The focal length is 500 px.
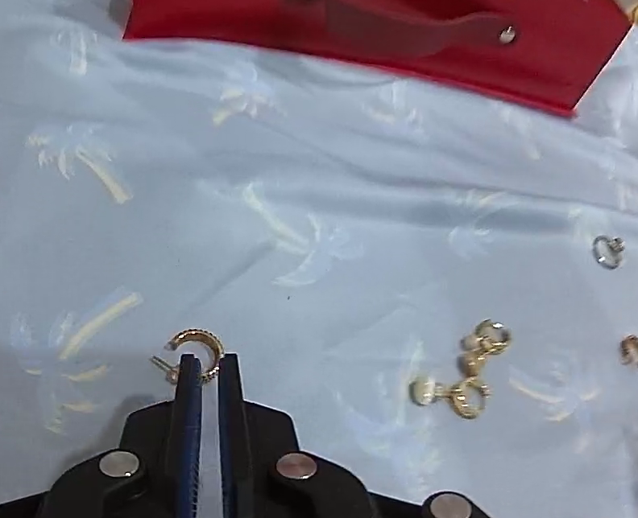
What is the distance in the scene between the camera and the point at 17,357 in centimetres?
12.8

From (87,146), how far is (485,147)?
0.21 metres

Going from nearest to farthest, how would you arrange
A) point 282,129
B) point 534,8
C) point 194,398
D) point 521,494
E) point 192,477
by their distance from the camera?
point 192,477
point 194,398
point 521,494
point 282,129
point 534,8

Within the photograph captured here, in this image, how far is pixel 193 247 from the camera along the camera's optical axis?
0.17 m

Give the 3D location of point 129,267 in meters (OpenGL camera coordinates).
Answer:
(-0.064, -0.003, -0.160)

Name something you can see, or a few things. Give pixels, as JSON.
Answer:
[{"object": "gold hoop earring", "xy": [194, 337]}, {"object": "small gold earring", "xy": [635, 351]}, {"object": "silver ring", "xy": [609, 250]}]

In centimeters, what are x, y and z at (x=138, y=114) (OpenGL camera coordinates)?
(-8.0, 6.6, -20.7)

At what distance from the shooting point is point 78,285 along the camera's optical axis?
0.15m

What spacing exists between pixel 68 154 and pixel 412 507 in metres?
0.18

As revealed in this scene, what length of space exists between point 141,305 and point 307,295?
5.7 cm

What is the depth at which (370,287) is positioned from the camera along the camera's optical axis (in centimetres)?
18.6

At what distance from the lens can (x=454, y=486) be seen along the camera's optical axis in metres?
0.15

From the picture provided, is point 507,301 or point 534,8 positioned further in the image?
point 534,8

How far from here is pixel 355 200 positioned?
0.681 ft

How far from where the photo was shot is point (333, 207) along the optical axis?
203 mm

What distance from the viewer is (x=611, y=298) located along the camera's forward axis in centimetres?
22.8

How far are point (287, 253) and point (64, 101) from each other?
128 millimetres

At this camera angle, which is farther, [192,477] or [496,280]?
[496,280]
